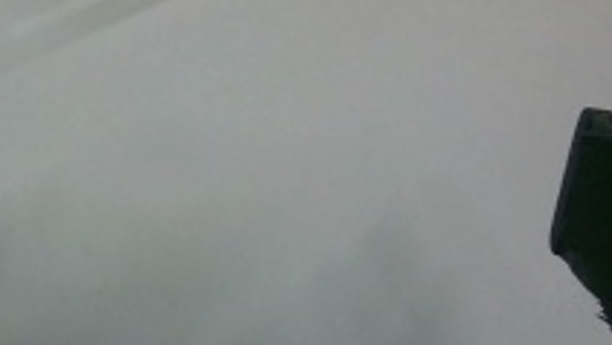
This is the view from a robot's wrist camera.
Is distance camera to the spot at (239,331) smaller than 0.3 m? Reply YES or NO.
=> YES
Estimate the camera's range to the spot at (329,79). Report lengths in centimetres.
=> 20.3 cm.
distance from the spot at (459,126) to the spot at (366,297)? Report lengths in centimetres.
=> About 6.9 cm, straight-line.
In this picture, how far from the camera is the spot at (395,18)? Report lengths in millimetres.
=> Close to 229 mm.
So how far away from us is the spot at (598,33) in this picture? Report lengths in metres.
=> It's roughly 0.249 m from the lens.
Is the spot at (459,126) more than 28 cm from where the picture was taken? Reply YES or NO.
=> NO
